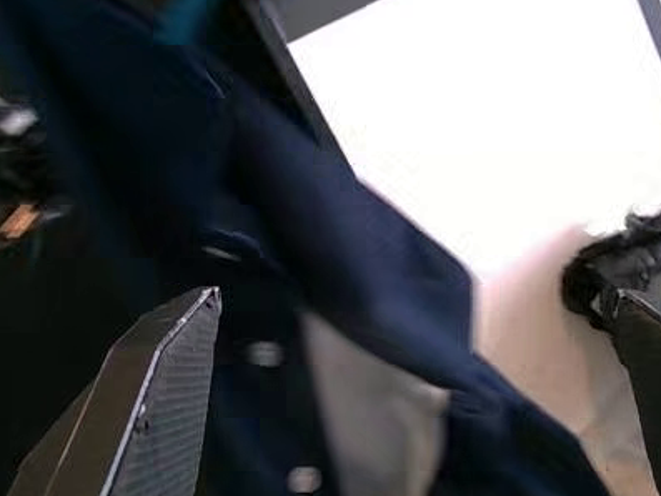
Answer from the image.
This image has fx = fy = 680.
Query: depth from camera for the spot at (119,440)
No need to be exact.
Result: 7 centimetres.
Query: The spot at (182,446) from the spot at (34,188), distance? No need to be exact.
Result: 35 centimetres.
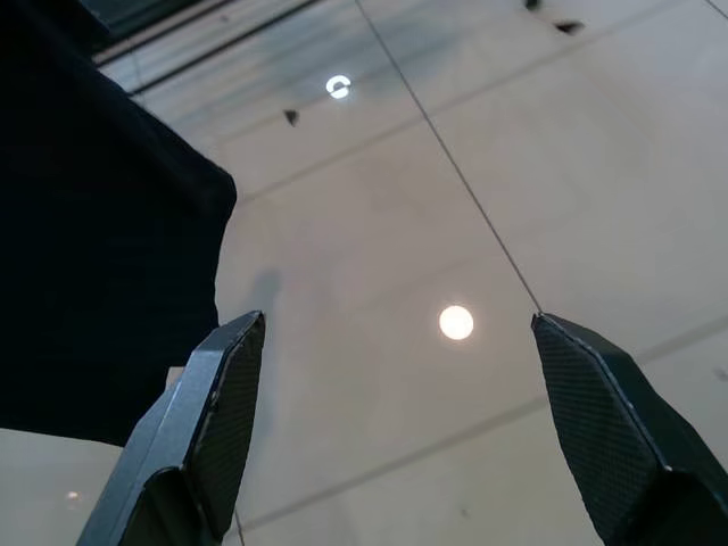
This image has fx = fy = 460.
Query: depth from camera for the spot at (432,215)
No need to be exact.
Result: 87 centimetres.
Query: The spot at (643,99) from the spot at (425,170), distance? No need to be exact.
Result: 42 centimetres.
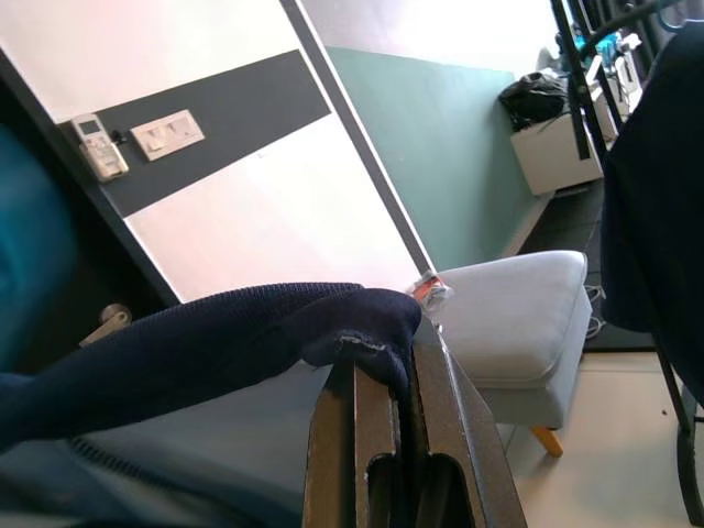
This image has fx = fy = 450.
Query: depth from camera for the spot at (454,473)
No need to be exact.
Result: 7 centimetres.
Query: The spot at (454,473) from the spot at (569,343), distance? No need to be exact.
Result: 104 centimetres.
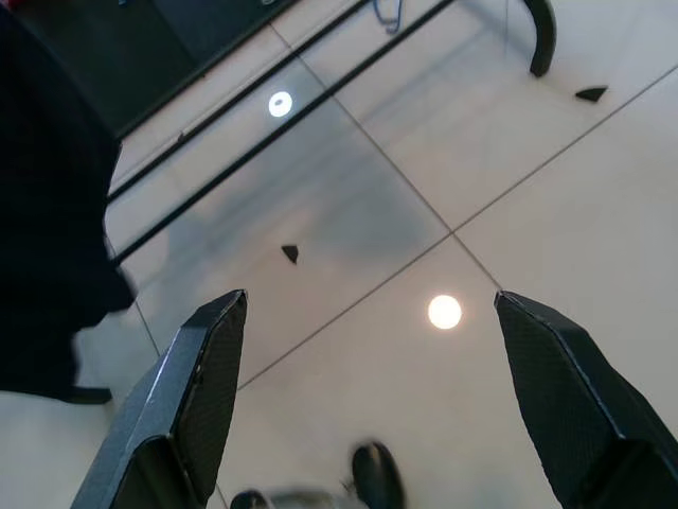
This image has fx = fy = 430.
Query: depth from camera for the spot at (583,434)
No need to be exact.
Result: 7 centimetres.
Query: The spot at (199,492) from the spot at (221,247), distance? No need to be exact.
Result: 75 centimetres.
